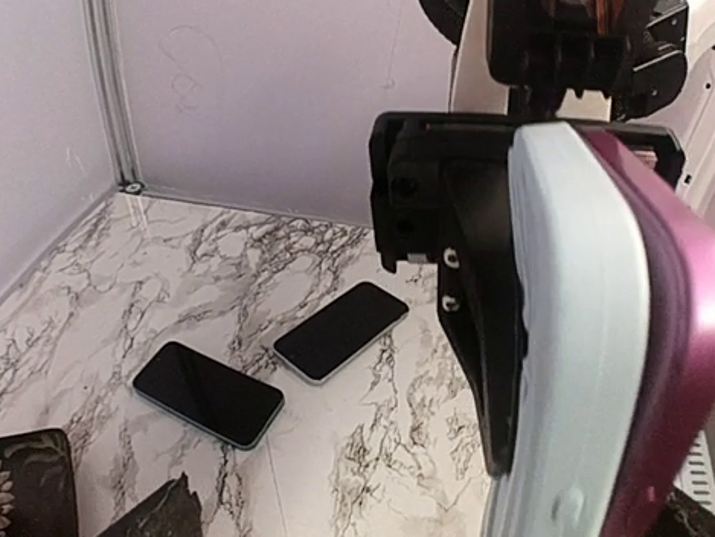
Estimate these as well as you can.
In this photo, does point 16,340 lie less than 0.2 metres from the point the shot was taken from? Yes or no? no
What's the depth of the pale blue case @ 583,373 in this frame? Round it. about 0.05 metres
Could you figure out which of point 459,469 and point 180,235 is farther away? point 180,235
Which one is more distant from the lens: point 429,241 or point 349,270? point 349,270
